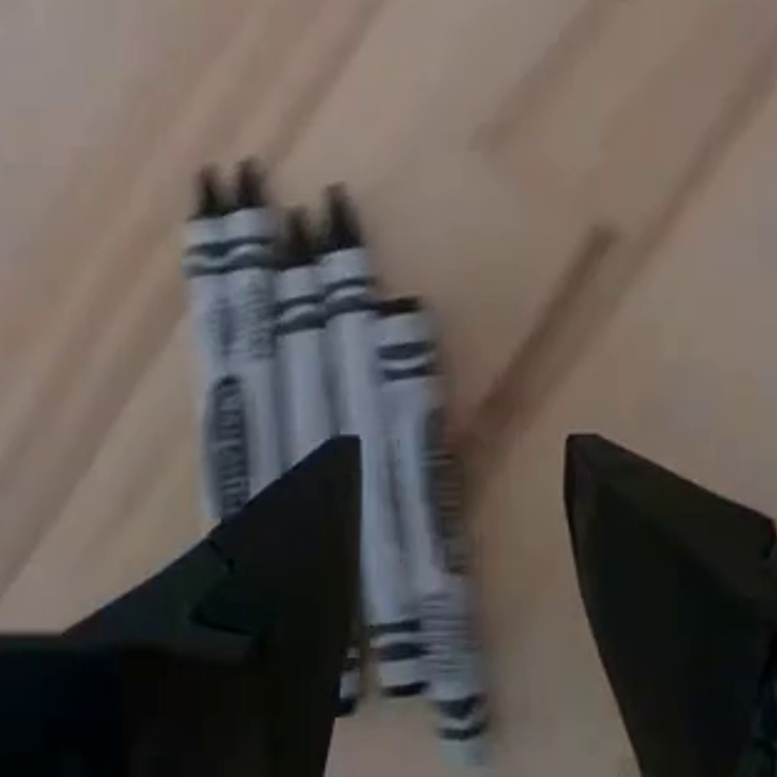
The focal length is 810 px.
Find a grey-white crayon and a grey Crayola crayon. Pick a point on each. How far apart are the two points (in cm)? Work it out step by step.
Grey-white crayon: pixel (304, 366), depth ≈ 15.2 cm
Grey Crayola crayon: pixel (346, 271), depth ≈ 15.3 cm
Difference in the image plane ≈ 2.0 cm
Depth difference = 15.3 - 15.2 = 0.1 cm
Straight-line distance = sqrt(difference in the image plane^2 + depth difference^2) = sqrt(2.0^2 + 0.1^2) = 2.0 cm
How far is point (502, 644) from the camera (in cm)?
14.1
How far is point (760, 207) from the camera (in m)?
0.139
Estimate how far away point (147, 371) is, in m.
0.163
